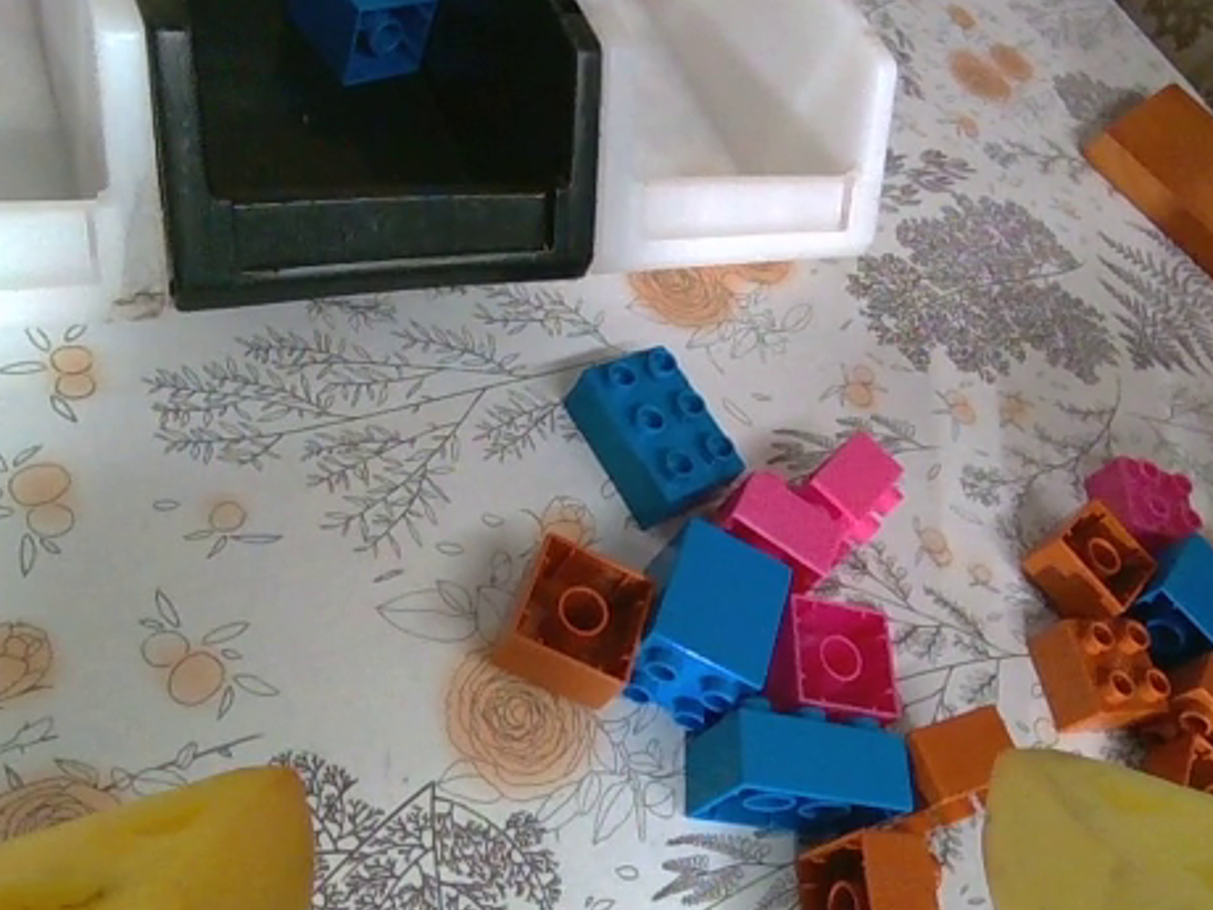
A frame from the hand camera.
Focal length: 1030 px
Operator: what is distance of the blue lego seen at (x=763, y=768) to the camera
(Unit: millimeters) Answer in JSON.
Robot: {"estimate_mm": 243}
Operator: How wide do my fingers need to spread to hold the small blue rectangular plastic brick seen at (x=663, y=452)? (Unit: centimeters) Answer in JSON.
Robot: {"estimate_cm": 3.5}
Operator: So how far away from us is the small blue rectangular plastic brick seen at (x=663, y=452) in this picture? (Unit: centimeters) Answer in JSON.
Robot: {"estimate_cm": 30.0}
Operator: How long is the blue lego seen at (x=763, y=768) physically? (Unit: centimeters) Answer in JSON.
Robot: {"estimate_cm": 5.7}
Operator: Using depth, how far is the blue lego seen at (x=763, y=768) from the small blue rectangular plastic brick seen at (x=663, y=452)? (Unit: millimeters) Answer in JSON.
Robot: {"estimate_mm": 96}
